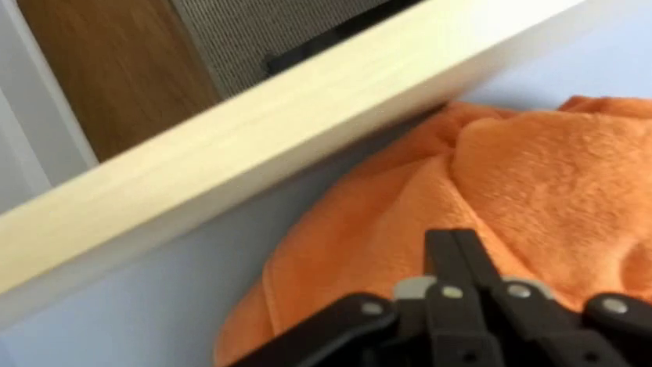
I'd like to know which is nearer the camera: the orange cloth @ column 603, row 198 or the surface at column 588, row 82.
Answer: The orange cloth @ column 603, row 198.
I'd like to know which is nearer the camera: the surface at column 102, row 192 or the surface at column 219, row 343.
Answer: The surface at column 102, row 192.
I'd like to know which is nearer the camera: the surface at column 475, row 331 or the surface at column 419, row 17.
Answer: The surface at column 475, row 331.
How far back from the lens is the surface at column 244, row 168 in metres?
Answer: 0.182 metres.
For the log: distance between the orange cloth @ column 603, row 198 and the surface at column 244, row 168 in metres?
Answer: 0.133 metres.
